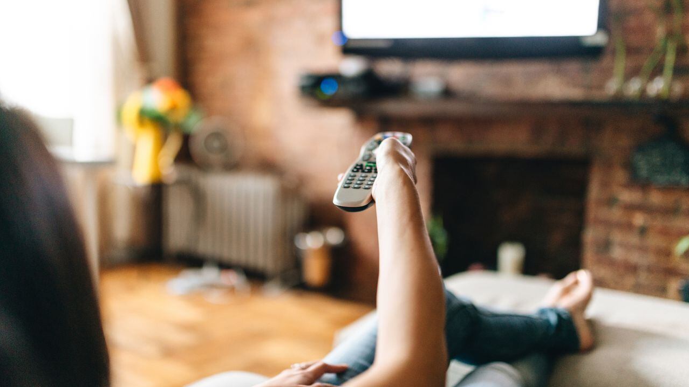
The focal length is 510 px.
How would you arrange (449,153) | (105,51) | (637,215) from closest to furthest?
(637,215) < (449,153) < (105,51)

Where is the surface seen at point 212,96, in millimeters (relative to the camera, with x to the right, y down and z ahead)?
(-872, -645, 3379)

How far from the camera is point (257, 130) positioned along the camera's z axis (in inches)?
126

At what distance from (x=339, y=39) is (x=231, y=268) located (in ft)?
5.08

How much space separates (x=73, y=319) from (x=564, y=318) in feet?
3.08

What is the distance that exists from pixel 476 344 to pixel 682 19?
1704 millimetres

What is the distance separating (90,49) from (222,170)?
102 centimetres

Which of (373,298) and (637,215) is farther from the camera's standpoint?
(373,298)

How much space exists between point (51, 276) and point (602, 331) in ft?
3.61

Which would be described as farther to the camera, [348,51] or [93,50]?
[93,50]

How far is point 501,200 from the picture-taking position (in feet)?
8.68

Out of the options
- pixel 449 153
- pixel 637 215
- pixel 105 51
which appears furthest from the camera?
pixel 105 51

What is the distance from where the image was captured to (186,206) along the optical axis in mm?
3151

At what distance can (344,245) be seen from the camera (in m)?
2.88

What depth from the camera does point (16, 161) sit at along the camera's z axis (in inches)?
18.2

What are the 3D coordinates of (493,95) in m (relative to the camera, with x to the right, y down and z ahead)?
(0.69, -0.45, 2.36)

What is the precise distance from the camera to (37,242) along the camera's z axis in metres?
0.48

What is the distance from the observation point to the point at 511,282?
158 cm

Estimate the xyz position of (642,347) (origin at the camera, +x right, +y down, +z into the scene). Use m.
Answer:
(0.60, 0.31, 1.02)

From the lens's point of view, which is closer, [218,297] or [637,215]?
[637,215]

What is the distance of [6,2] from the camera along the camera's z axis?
102 inches

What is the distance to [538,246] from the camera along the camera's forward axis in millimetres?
2580

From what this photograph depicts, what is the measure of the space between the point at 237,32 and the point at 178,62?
1.76ft
